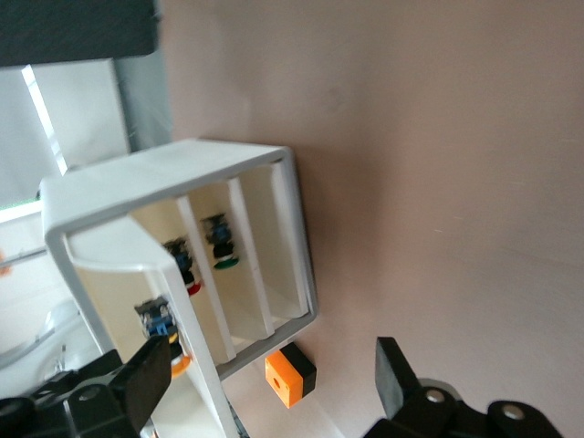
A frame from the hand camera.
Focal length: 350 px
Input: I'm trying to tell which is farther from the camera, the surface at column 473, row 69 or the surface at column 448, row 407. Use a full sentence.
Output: Of the surface at column 473, row 69 and the surface at column 448, row 407, the one with the larger depth is the surface at column 473, row 69.
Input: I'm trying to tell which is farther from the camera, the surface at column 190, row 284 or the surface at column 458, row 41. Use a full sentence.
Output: Of the surface at column 190, row 284 and the surface at column 458, row 41, the one with the larger depth is the surface at column 190, row 284.
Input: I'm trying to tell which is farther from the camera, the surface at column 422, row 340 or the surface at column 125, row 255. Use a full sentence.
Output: Of the surface at column 422, row 340 and the surface at column 125, row 255, the one with the larger depth is the surface at column 422, row 340.
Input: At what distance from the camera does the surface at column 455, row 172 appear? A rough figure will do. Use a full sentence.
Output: Along the camera's viewing axis, the surface at column 455, row 172 is 0.30m out.
